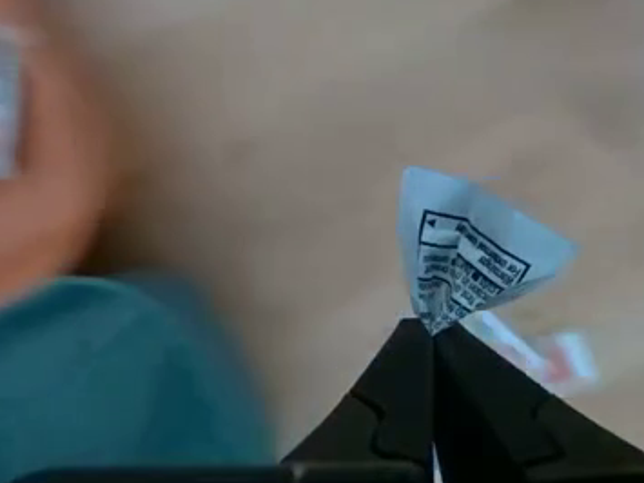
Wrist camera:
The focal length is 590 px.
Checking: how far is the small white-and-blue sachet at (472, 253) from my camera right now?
approx. 4.0 in
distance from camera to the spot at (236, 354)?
approx. 10.8 in
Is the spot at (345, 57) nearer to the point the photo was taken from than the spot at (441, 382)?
no
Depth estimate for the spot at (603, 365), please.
approx. 10.7 in
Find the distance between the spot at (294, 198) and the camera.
approx. 10.2 in
